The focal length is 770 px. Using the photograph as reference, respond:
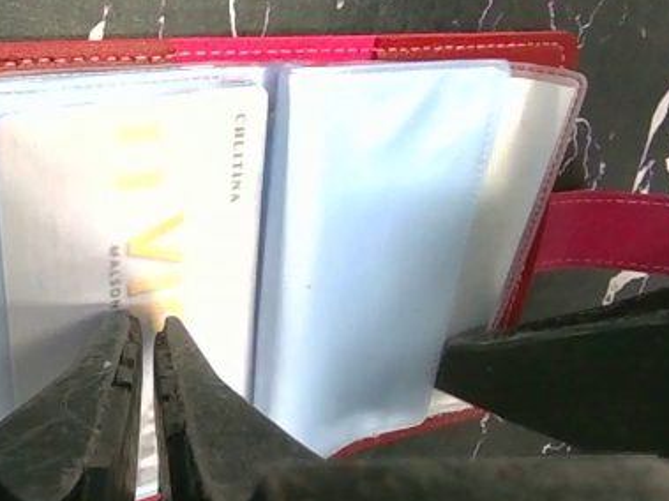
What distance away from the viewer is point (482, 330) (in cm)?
20.6

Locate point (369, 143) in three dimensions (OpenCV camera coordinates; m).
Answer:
(0.006, -0.022, 0.163)

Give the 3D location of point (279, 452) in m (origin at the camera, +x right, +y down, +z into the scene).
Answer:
(-0.006, 0.022, 0.083)

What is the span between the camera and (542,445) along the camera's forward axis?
0.258 meters

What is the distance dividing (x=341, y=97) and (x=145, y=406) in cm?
7.4

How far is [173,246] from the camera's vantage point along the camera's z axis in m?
0.145

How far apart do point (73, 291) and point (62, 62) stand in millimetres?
42

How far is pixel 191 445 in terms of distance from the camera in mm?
82

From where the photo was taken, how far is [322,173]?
158mm

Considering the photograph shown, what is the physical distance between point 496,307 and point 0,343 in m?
0.125

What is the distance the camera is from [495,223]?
193mm

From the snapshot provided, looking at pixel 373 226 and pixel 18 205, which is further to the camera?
pixel 373 226

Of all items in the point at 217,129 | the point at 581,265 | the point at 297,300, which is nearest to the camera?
the point at 217,129

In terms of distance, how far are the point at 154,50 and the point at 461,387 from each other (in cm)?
11.6

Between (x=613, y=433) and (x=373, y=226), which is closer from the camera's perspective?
(x=373, y=226)

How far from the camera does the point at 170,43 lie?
0.137 meters

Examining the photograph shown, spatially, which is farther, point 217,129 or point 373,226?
point 373,226

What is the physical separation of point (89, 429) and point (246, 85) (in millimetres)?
79

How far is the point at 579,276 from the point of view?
9.26 inches

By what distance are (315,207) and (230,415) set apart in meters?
0.074

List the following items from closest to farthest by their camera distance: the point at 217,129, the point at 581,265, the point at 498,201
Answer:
the point at 217,129 < the point at 498,201 < the point at 581,265

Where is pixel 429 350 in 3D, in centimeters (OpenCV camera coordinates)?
(2.2, 2.4, 19.8)

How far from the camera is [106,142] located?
0.422ft
